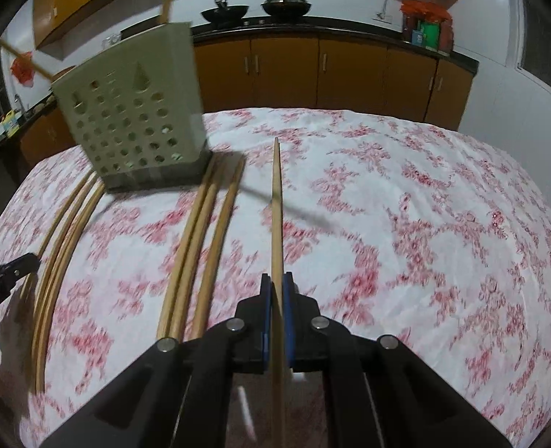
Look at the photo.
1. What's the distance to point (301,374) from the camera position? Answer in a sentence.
Point (301,374) sits about 98 mm away.
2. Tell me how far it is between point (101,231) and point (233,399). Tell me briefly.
About 183 mm.
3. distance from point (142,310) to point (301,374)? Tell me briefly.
Just about 107 mm.
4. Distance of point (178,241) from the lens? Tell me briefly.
Roughly 157 mm from the viewpoint.
